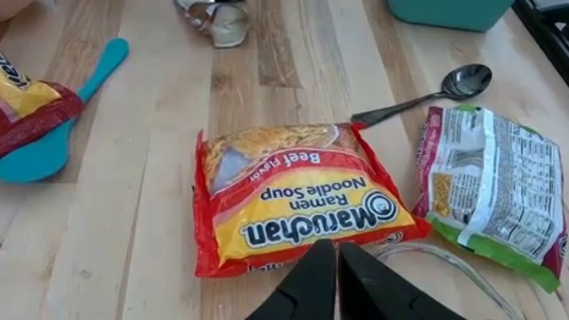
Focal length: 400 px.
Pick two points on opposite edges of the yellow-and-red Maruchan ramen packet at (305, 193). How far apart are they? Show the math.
Real size ≈ 14.0 cm
Edges: (192, 207), (395, 183)
Size in the image = √((395 - 192)² + (207 - 183)²) = 204 px
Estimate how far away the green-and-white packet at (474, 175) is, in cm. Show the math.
Real size ≈ 11.8 cm
Edges: (418, 146), (564, 223)
Size in the image = √((564 - 418)² + (223 - 146)²) = 165 px
Distance from the camera = focal length × real size / size in the image = 400 × 11.8 / 165 = 28.6 cm
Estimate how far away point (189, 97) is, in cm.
33.9
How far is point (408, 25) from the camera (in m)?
0.473
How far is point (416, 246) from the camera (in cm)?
29.2
